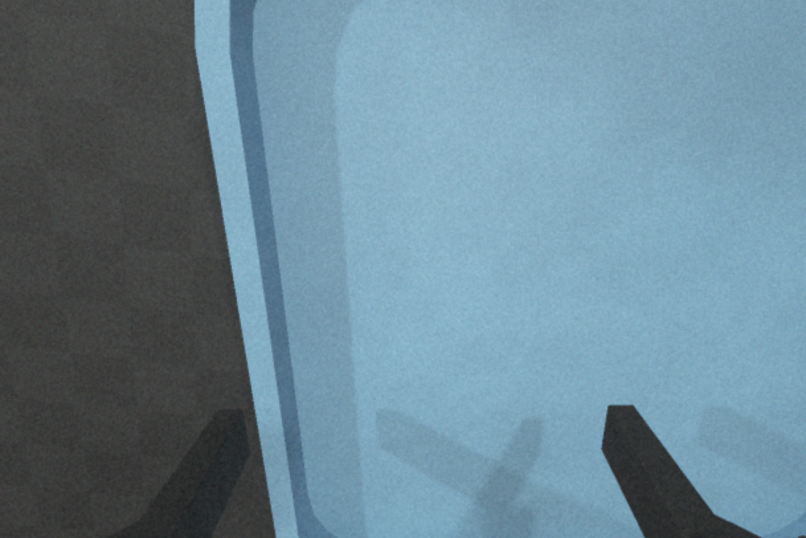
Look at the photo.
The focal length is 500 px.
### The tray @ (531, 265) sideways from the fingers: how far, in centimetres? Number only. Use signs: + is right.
+3.4

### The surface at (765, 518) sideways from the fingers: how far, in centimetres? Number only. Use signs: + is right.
+14.1

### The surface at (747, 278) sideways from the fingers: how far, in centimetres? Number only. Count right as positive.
+10.6

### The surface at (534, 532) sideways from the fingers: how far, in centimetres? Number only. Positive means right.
+4.5

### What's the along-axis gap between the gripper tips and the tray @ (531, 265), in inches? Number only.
1.5

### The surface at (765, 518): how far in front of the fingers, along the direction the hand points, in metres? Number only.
0.040

